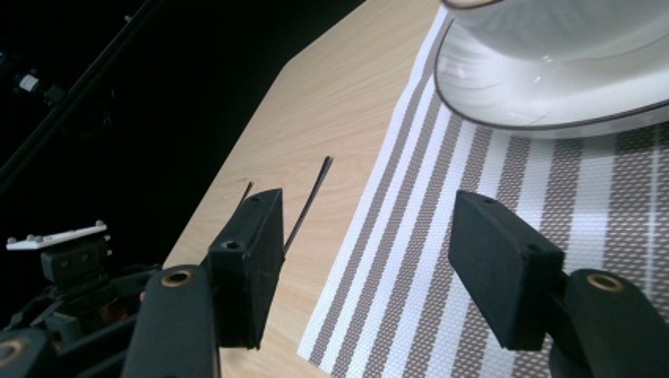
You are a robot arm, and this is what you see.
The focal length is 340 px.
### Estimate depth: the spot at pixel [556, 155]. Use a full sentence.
From the viewpoint of this photo, the spot at pixel [556, 155] is 15.3 centimeters away.

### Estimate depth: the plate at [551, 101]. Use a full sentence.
From the viewpoint of this photo, the plate at [551, 101] is 16.2 centimeters away.

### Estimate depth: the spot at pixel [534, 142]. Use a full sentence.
From the viewpoint of this photo, the spot at pixel [534, 142] is 16.5 centimeters away.

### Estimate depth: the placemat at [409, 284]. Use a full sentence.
From the viewpoint of this photo, the placemat at [409, 284] is 17.6 centimeters away.

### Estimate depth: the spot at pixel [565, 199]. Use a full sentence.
From the viewpoint of this photo, the spot at pixel [565, 199] is 13.9 centimeters away.

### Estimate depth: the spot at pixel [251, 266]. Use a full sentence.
From the viewpoint of this photo, the spot at pixel [251, 266] is 7.1 centimeters away.

